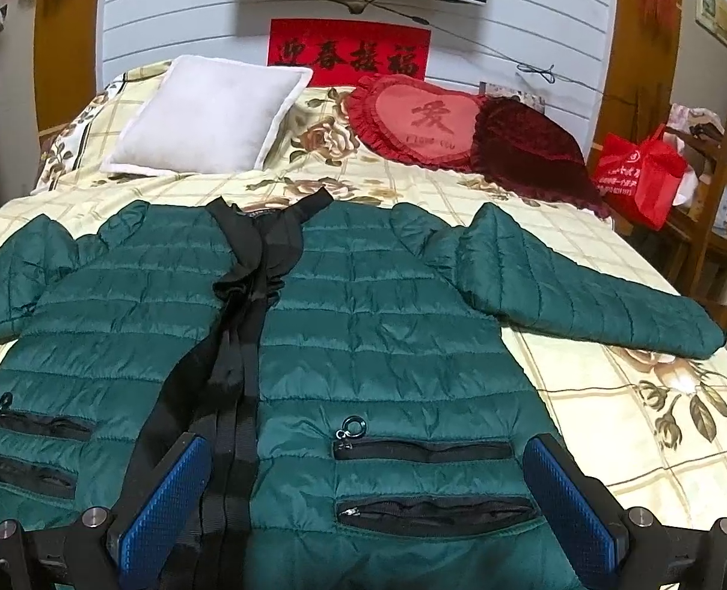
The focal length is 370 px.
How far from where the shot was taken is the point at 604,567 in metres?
0.048

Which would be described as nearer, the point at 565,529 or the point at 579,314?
the point at 565,529

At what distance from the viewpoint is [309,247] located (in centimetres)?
40.2

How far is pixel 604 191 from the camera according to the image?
1030 mm

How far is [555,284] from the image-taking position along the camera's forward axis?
14.52 inches

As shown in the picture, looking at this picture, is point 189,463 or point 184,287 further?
point 184,287

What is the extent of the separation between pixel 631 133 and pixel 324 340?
142.9 centimetres

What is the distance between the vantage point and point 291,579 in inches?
5.04

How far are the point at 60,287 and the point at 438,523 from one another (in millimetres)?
396

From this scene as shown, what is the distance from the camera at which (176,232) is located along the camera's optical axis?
15.84 inches

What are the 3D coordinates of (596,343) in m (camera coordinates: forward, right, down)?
(0.344, 0.253, 0.047)

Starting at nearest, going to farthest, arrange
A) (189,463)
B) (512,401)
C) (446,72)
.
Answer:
(189,463) < (512,401) < (446,72)

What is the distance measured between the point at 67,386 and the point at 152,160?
0.679 m

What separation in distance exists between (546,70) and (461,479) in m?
1.297

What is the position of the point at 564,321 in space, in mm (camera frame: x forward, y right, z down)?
(338, 203, 23)

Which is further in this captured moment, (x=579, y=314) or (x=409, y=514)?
(x=579, y=314)

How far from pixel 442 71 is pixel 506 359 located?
1.071m

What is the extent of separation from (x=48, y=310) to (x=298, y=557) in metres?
0.323

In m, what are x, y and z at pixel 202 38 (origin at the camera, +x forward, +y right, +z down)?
(0.899, -0.505, -0.839)

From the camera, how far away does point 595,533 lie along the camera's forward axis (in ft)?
0.184

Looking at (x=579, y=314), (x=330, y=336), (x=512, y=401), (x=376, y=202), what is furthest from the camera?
(x=376, y=202)

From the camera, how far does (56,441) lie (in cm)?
16.5

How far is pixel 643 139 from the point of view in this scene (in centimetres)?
99.8
